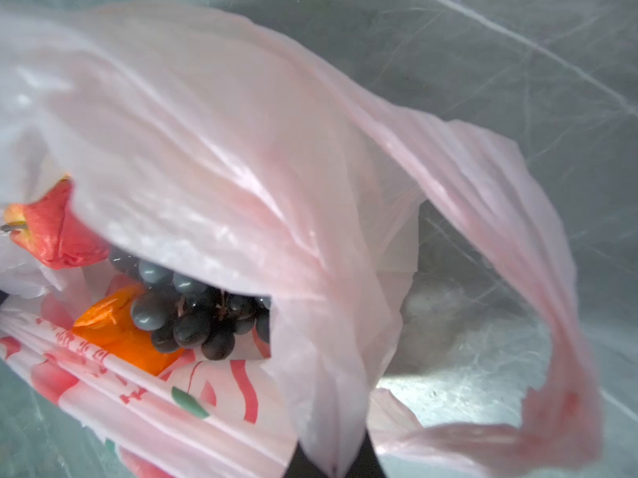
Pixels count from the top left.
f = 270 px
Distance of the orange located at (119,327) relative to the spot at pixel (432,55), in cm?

About 23.1 cm

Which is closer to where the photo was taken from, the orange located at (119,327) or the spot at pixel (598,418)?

The spot at pixel (598,418)

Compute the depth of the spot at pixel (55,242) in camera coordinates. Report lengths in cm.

About 17.8 cm

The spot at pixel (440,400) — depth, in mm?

About 147 mm

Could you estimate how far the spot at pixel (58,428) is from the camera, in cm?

About 29.7 cm

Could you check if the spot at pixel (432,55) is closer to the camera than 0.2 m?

Yep

